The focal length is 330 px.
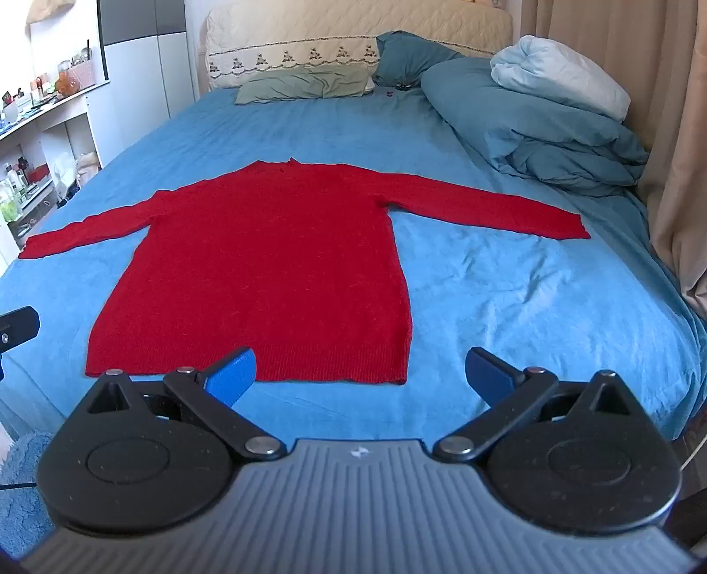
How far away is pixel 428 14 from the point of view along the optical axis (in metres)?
1.39

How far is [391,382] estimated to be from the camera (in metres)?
0.34

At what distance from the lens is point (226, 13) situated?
1.33 m

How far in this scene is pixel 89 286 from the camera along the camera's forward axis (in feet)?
1.45

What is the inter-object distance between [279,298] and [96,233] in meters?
0.51

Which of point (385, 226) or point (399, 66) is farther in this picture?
point (399, 66)

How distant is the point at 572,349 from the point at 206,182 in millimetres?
819

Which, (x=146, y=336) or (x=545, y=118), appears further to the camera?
(x=545, y=118)

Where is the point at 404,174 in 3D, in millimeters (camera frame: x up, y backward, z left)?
(255, -757, -108)

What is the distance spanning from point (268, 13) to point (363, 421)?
2.04 meters

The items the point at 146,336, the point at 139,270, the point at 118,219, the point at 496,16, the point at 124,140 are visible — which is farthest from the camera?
the point at 496,16

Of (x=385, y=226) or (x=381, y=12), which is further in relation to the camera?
(x=381, y=12)

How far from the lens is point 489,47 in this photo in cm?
148.1

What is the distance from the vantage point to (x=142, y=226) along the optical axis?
0.57m

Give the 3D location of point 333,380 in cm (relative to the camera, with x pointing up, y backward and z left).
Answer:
(-10.9, -33.8, 2.9)

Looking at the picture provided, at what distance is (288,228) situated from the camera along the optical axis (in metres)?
0.54

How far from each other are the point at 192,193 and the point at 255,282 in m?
0.39

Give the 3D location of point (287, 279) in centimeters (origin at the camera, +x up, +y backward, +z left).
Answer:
(-0.1, -43.6, 9.8)

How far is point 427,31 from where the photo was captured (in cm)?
144.3

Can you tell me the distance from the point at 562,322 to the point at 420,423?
27.0 cm

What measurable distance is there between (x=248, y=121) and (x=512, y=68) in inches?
40.83

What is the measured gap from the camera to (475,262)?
510 mm

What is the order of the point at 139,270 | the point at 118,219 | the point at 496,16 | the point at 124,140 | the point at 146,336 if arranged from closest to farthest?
the point at 146,336, the point at 139,270, the point at 118,219, the point at 124,140, the point at 496,16
